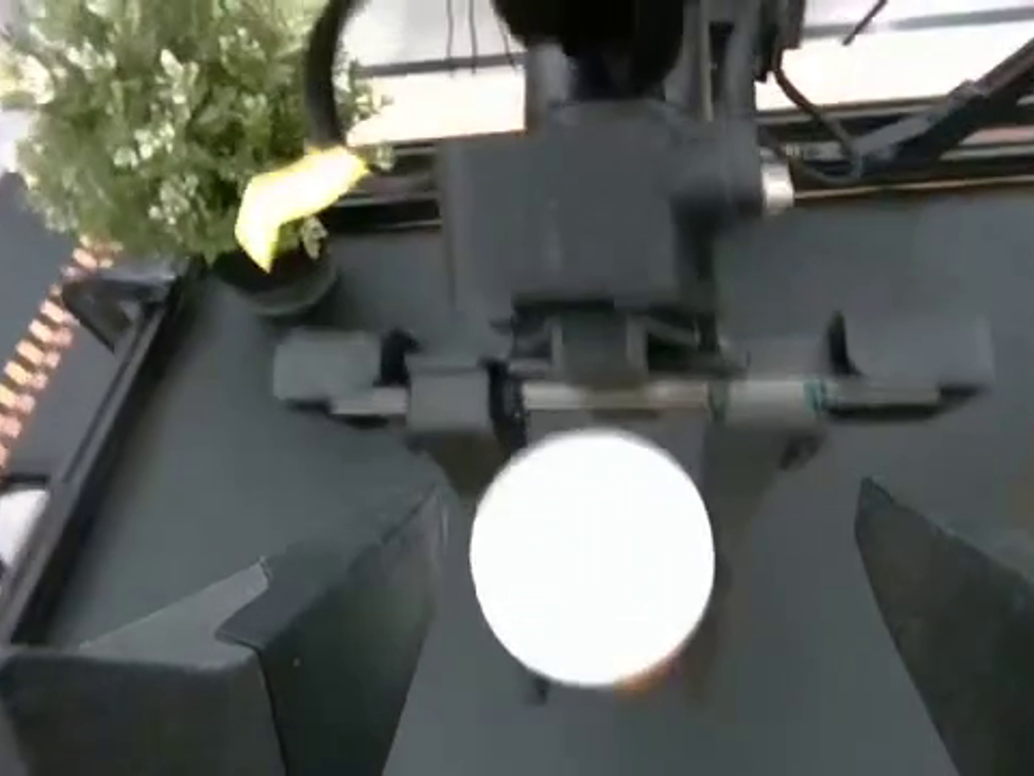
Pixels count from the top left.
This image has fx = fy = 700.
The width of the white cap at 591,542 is 4.5 cm.
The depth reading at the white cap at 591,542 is 13.2 cm.
